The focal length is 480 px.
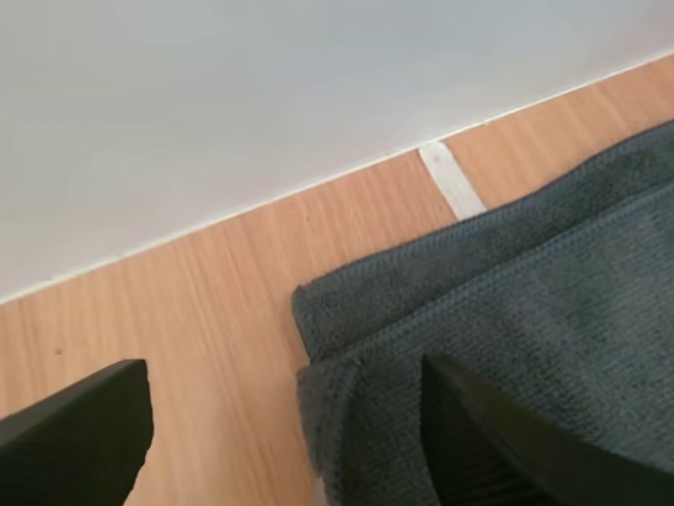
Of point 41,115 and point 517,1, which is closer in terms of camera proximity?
point 41,115

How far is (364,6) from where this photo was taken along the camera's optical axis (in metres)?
0.12

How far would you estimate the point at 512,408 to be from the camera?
8.3 centimetres

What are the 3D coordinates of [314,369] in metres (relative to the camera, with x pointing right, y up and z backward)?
(-0.007, -0.036, -0.146)

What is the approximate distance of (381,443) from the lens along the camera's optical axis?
138 millimetres

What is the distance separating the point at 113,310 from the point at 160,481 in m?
0.06

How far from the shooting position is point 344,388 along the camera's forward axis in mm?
139

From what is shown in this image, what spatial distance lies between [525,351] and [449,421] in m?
0.07

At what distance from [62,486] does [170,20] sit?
9.3 centimetres

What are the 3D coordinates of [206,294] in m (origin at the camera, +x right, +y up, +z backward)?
(-0.047, -0.015, -0.171)

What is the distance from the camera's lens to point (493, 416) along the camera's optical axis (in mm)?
79

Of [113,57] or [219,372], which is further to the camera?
[219,372]

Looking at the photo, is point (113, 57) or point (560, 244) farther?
point (560, 244)

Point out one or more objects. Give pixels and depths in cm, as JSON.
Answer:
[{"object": "towel", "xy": [574, 309], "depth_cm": 15.2}, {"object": "short tape strip", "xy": [449, 176], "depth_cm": 18.1}]

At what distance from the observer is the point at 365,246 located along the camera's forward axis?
0.17 meters

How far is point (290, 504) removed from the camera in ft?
0.47

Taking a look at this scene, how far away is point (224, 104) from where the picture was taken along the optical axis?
0.13 m

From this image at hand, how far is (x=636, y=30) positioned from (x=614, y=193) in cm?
6.3
